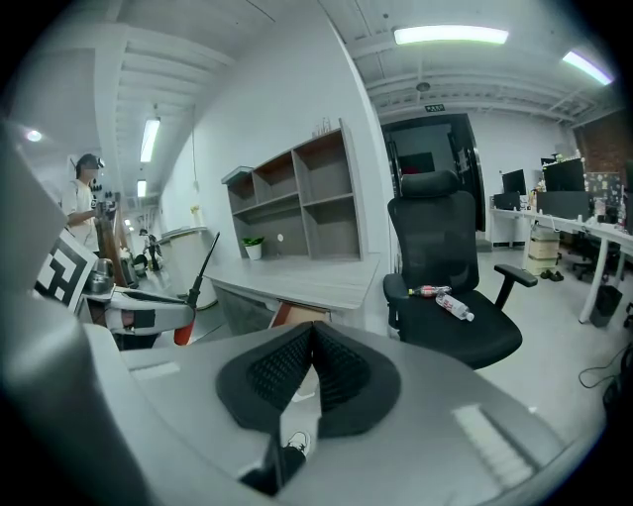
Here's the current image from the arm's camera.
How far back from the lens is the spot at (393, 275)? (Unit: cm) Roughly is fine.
61 centimetres.

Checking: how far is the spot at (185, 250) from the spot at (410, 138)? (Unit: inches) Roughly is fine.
161 inches.

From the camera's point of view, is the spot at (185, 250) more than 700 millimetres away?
Yes.

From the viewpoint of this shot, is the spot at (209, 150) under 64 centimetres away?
No.

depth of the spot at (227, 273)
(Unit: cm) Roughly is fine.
72 centimetres.

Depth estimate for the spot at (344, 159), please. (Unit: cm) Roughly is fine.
62 centimetres.

